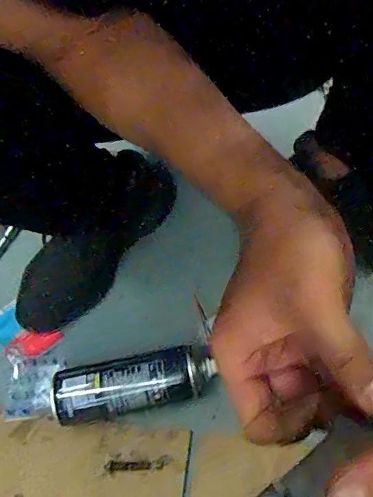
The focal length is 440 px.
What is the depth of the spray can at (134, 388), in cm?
51.3
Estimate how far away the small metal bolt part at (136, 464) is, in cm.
48.9
